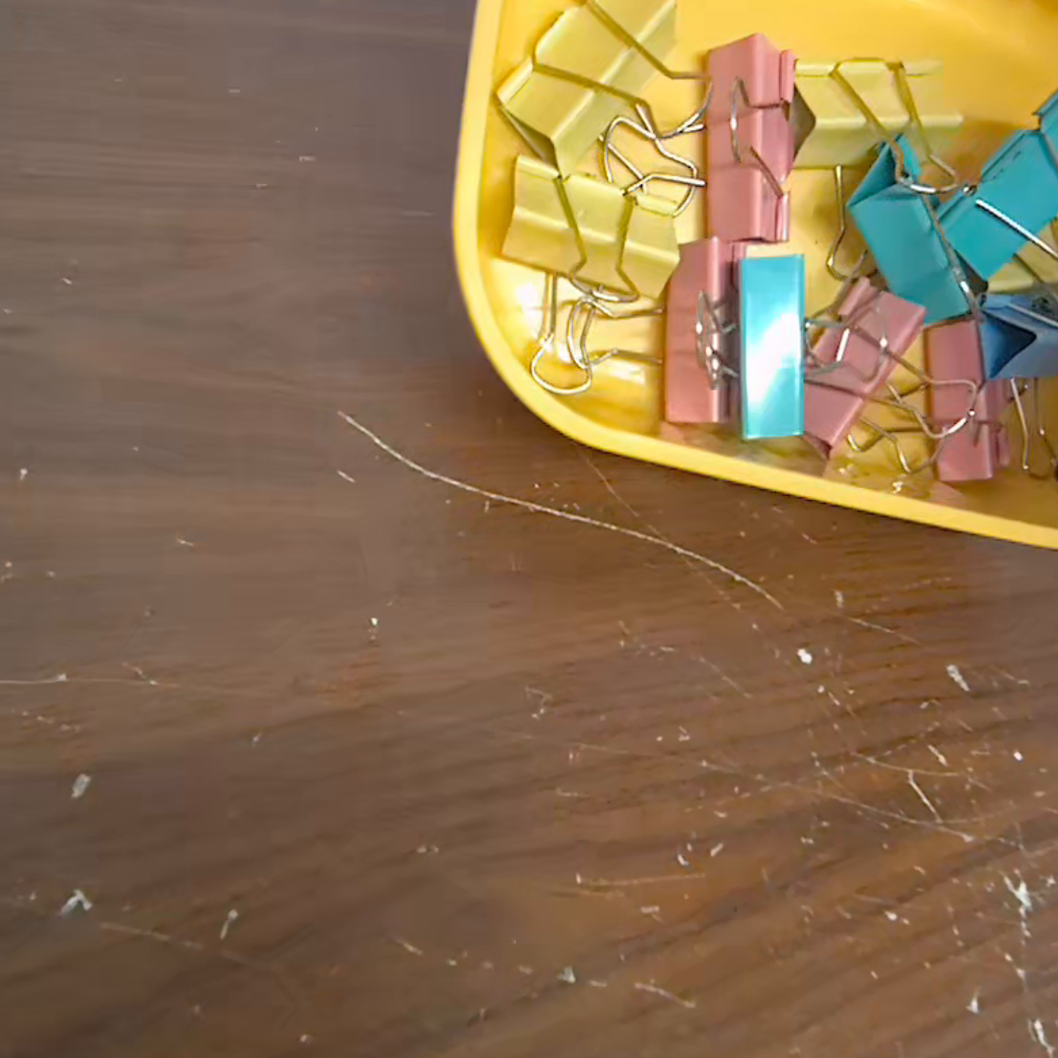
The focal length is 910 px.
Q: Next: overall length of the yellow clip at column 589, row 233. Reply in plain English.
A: The true length of the yellow clip at column 589, row 233, not its pixel size, is 52 millimetres.
